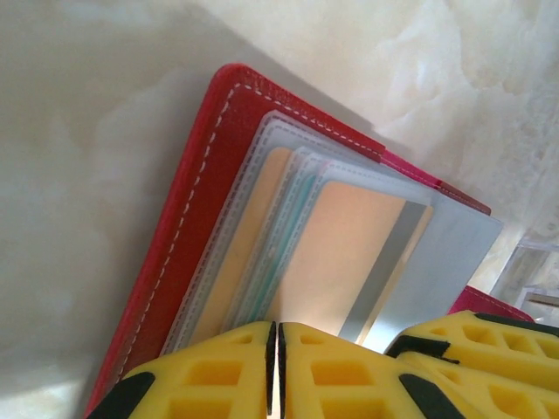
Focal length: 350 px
Operator: closer one? point (17, 405) / point (524, 73)
Robot: Point (17, 405)
Operator: What's the depth to point (115, 295) (mm)? Roughly is fine.
Robot: 77 millimetres
Operator: Which of the two, point (258, 242) or point (353, 340), is further from the camera?
Robot: Point (353, 340)
Operator: In three-dimensional space, how far apart are point (258, 242) and point (12, 230) (mm)? Roughly is fine.
Robot: 47 millimetres
Operator: Need depth of point (322, 376) from the camera. Use mm. Roughly is fine.
Robot: 72 millimetres
Operator: For this image, determine the depth of point (12, 230). Use mm. Roughly is fine.
Robot: 60 millimetres
Operator: Tell me the distance between point (17, 405) and point (524, 73). Use mm. Roughly is fine.
Robot: 200 millimetres
